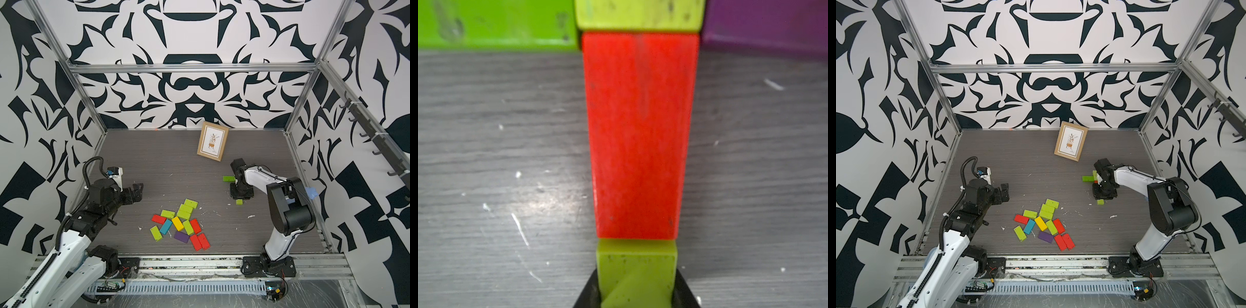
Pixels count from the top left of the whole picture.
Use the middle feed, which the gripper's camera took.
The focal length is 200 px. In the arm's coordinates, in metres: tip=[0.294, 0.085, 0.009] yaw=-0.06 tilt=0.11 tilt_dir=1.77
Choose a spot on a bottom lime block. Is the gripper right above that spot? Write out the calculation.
Bottom lime block: pixel (638, 262)
Spot straight below the gripper: (641, 277)
Error right in the image ≈ -0.001 m
Error up in the image ≈ 0.026 m
Image right, in the arm's axes = (cos(yaw), sin(yaw)) = (cos(-0.06), sin(-0.06)) = (0.998, -0.060)
Image up, in the arm's axes = (-sin(yaw), cos(yaw)) = (0.060, 0.998)
Move = error right × image right + error up × image up = -0.001 × (0.998, -0.060) + 0.026 × (0.060, 0.998) = (0.001, 0.026) m
Target = tip + move = (0.294, 0.085) + (0.001, 0.026) = (0.295, 0.111) m
Length of the move = √(0.001² + 0.026²) = 0.026 m
Lined up (within 0.02 m)? 0.026 ≥ 0.02, so no
